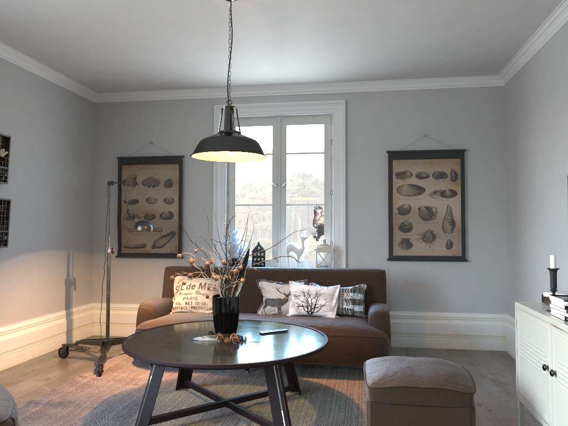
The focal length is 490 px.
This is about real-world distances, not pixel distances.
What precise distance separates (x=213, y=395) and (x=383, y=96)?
343cm

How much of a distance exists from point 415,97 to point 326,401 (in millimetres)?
3226

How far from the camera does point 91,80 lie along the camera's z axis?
5.11 m

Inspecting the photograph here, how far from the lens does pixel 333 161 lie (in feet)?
17.1

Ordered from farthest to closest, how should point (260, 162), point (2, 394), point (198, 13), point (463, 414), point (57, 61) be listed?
point (260, 162) > point (57, 61) > point (198, 13) > point (463, 414) > point (2, 394)

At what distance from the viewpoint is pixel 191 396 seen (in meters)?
3.45

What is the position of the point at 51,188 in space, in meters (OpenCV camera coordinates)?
(-2.30, -0.21, 4.88)

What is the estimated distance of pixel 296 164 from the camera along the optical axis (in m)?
5.33

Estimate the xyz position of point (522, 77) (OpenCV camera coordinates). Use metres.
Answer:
(2.14, -1.19, 4.43)

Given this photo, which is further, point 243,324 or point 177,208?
point 177,208

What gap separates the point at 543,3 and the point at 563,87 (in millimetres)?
600

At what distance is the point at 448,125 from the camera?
5.05 metres

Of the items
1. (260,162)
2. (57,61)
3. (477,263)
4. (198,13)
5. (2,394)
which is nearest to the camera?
(2,394)

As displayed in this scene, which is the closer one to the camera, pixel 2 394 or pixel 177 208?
pixel 2 394

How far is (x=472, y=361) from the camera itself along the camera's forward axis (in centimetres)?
444

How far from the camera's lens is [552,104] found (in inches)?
147

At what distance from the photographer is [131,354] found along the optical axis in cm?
276

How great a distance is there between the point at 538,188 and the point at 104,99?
4571 millimetres

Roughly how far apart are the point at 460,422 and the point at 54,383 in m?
3.00

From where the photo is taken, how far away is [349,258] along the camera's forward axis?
16.9 ft

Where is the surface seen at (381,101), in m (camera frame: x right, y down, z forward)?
(1.03, -1.14, 5.17)

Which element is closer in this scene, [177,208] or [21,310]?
[21,310]

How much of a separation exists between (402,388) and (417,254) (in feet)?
8.78
